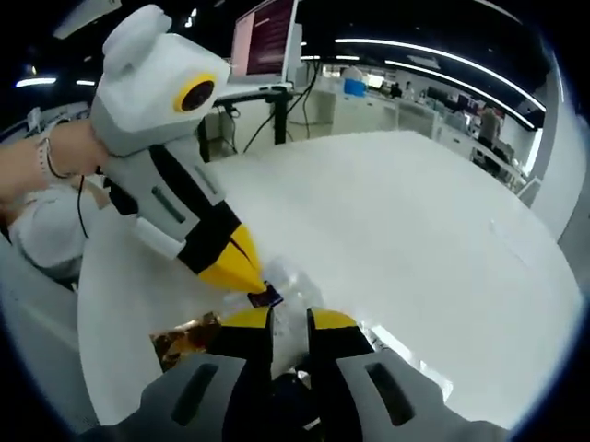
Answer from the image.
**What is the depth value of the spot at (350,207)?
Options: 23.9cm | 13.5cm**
23.9cm

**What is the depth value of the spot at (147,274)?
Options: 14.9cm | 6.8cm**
14.9cm

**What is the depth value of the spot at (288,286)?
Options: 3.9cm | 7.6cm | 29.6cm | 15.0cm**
15.0cm

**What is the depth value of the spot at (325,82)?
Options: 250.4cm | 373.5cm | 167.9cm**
250.4cm

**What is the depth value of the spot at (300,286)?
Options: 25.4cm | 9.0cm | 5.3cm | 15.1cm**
15.1cm

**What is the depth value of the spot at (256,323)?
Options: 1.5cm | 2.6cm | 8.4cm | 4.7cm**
8.4cm

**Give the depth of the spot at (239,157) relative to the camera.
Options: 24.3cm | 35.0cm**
35.0cm

